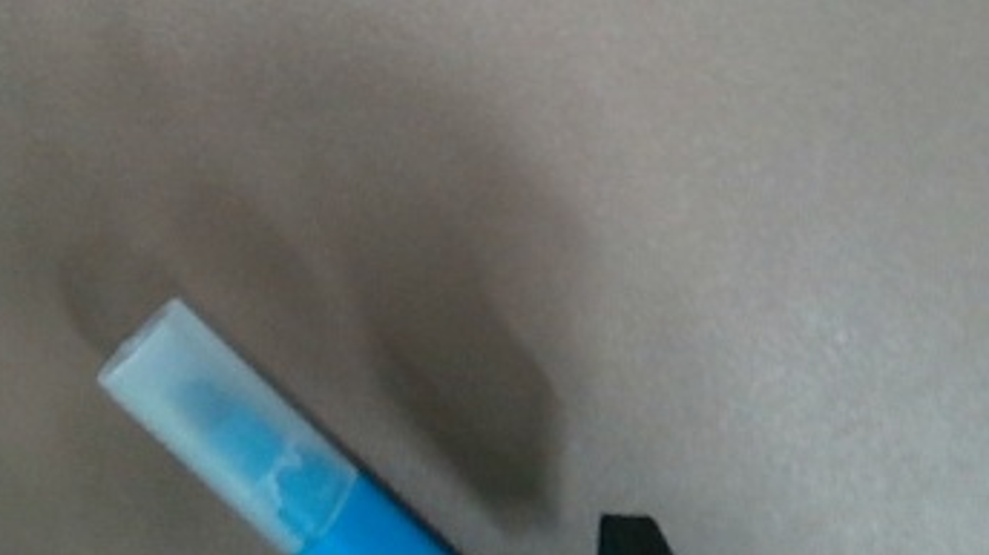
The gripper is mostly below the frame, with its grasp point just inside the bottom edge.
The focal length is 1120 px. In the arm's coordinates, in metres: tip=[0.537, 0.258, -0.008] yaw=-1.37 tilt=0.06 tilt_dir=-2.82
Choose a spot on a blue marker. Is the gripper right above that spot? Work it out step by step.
Blue marker: at (179, 378)
Spot straight below the gripper: (281, 541)
Offset right in the picture ≈ -0.013 m
Offset up in the picture ≈ 0.029 m
Picture right, in the arm's axes = (cos(yaw), sin(yaw)) = (cos(-1.37), sin(-1.37)) = (0.199, -0.980)
Picture up, in the arm's axes = (-sin(yaw), cos(yaw)) = (0.980, 0.199)
Move = offset right × picture right + offset up × picture up = -0.013 × (0.199, -0.980) + 0.029 × (0.980, 0.199) = (0.026, 0.019) m
Target = tip + move = (0.537, 0.258) + (0.026, 0.019) = (0.563, 0.277) m
Length of the move = √(0.026² + 0.019²) = 0.032 m
Lined up (within 0.02 m)? 0.032 ≥ 0.02, so no
